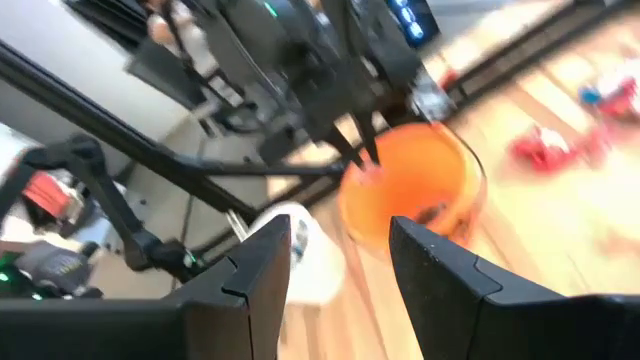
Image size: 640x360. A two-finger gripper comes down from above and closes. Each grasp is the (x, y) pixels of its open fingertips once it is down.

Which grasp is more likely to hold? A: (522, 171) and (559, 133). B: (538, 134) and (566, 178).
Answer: A

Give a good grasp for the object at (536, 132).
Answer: [[522, 168], [557, 133]]

